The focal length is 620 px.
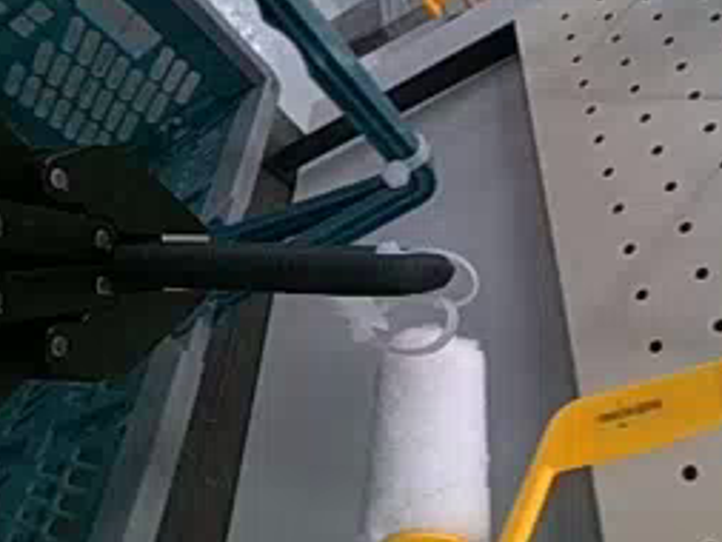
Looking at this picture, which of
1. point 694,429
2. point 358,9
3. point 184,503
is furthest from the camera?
point 358,9

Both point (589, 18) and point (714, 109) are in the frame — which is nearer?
point (714, 109)

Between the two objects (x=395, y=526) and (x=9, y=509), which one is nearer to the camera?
(x=395, y=526)

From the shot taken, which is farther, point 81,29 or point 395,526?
point 81,29

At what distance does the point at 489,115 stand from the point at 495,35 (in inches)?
2.95

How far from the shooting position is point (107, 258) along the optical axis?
0.127m

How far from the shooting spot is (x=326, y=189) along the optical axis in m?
0.577

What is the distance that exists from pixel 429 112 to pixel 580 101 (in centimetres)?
18.1

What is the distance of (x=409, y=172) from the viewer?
8.39 inches

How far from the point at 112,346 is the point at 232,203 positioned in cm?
17.3

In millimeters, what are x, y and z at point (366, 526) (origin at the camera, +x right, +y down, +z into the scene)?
(2, 80, 195)

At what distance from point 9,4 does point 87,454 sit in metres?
0.235

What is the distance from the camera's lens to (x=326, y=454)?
39.5cm

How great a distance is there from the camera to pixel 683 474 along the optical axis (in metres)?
0.226

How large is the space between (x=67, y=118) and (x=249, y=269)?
317 mm

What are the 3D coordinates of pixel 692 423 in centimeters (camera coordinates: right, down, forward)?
(9.6, 4.5, 16.7)

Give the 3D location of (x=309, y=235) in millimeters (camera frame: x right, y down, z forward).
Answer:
(-18, -14, 240)

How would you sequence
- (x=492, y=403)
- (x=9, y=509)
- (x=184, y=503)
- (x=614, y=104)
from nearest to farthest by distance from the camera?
(x=9, y=509), (x=492, y=403), (x=614, y=104), (x=184, y=503)

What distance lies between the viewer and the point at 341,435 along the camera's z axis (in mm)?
398

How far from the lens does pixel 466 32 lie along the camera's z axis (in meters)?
0.524

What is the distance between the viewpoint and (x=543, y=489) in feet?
0.611

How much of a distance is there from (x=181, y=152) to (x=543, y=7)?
29.6 centimetres

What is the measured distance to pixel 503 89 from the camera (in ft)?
1.594
